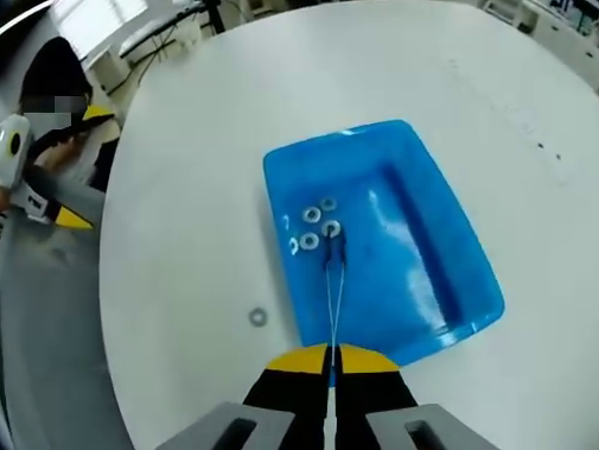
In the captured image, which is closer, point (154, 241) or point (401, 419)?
point (401, 419)

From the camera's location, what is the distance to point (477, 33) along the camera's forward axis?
1.186ft

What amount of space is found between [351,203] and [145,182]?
27.2cm

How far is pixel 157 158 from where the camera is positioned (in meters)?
0.310

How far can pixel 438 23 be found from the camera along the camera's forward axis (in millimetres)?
393

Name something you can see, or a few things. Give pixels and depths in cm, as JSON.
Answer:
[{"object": "blue container", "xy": [387, 241], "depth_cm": 19.6}]

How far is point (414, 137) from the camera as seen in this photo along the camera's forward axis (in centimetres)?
17.8

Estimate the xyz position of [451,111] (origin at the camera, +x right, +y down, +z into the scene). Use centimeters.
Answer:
(18.7, -14.6, 25.1)

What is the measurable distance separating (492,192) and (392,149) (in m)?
0.117

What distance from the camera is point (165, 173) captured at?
29.0 cm

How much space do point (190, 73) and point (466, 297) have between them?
0.587 m

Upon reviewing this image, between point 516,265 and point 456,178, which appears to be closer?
point 516,265

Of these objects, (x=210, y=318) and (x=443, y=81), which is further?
(x=443, y=81)

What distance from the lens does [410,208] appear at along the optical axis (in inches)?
7.98

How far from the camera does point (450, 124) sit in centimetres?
24.2

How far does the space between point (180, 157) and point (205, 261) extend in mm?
158

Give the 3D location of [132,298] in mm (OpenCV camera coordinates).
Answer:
(-186, 79, 223)

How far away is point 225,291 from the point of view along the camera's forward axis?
8.18 inches
